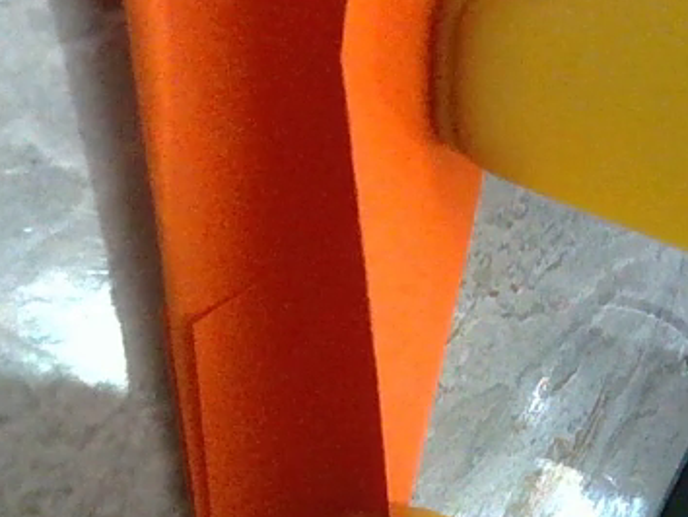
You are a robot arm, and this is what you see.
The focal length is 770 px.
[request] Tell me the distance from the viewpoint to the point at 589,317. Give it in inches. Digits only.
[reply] 6.1
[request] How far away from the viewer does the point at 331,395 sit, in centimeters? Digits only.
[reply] 7.7
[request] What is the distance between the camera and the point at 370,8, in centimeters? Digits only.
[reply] 6.2
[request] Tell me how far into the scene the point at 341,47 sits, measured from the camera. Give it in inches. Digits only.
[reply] 2.4
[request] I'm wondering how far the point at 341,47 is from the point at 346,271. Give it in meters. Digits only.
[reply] 0.021
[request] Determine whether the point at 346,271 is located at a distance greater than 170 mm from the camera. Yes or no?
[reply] no
